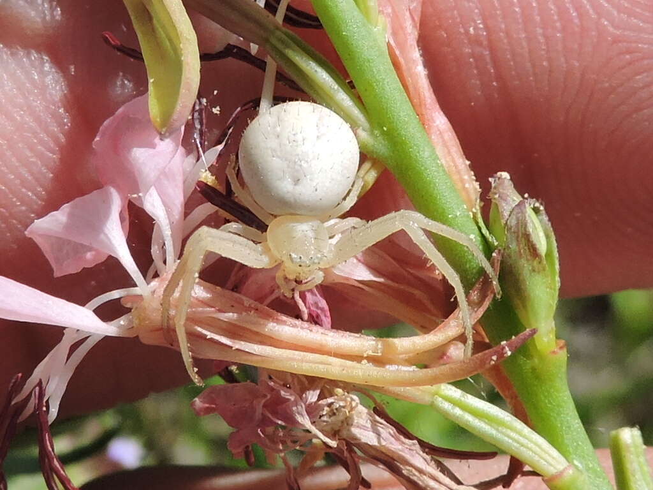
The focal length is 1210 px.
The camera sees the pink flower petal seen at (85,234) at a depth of 4.5 centimetres.
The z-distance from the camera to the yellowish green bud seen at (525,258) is 4.4 centimetres.
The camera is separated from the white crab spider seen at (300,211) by 4.9 centimetres.
